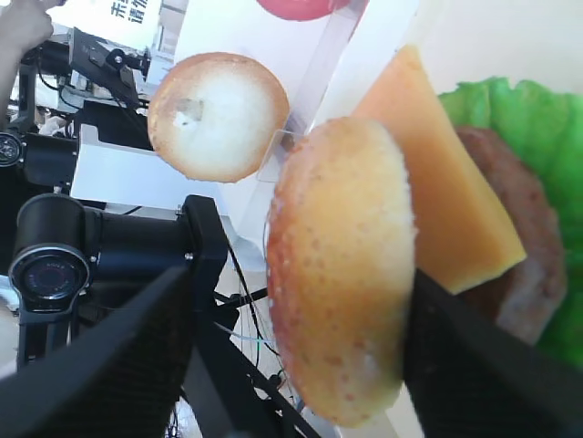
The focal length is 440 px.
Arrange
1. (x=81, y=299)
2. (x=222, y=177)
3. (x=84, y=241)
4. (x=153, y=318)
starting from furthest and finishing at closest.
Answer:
(x=81, y=299) → (x=84, y=241) → (x=222, y=177) → (x=153, y=318)

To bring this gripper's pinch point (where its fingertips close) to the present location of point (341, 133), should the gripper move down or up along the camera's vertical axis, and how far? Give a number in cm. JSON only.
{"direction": "up", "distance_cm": 4.3}

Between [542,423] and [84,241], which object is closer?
[542,423]

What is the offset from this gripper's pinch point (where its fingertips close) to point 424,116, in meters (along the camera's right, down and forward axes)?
(0.043, -0.054, 0.023)

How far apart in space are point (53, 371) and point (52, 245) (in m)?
0.362

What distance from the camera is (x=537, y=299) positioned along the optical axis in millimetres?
120

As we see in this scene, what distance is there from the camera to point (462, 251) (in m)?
0.127

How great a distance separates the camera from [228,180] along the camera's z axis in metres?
0.333

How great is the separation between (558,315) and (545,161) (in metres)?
0.047

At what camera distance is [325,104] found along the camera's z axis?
0.852 feet

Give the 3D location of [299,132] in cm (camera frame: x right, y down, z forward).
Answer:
(0.4, -5.0, 31.0)

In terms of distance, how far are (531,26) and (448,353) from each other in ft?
0.471

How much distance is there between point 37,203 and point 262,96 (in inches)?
10.97

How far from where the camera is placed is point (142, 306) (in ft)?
0.313

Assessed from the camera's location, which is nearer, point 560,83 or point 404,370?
point 404,370

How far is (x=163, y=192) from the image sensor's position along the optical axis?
1007mm

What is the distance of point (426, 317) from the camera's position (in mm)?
96

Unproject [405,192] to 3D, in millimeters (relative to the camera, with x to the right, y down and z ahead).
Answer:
(27, -3, 106)

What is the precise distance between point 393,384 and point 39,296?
37.7cm

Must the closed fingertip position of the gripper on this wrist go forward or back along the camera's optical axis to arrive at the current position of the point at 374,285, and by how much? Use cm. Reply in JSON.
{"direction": "back", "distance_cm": 2.0}

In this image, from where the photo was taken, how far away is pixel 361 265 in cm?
10.2

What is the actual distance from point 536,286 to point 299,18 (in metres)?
0.204

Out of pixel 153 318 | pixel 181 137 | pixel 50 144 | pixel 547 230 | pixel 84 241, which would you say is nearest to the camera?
pixel 153 318

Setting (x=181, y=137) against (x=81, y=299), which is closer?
(x=181, y=137)

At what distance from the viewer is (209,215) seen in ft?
1.575

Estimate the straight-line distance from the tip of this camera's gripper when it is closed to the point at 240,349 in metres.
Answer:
0.406

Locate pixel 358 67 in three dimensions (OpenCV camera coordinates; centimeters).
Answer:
(3.6, -7.6, 24.8)
